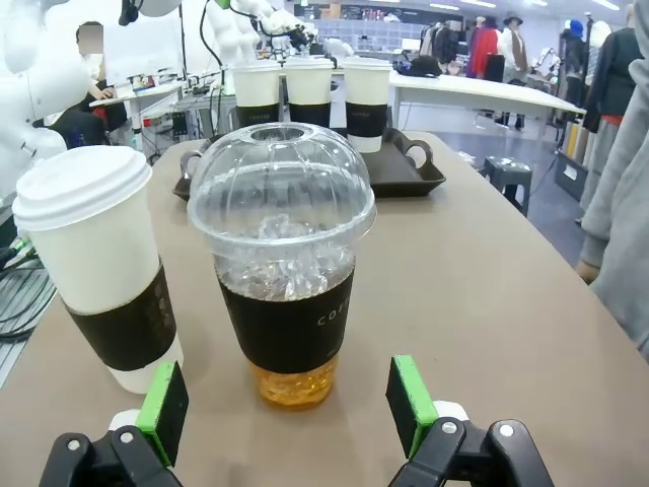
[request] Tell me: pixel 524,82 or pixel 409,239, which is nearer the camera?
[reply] pixel 409,239
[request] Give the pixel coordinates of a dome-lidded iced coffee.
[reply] 285,275
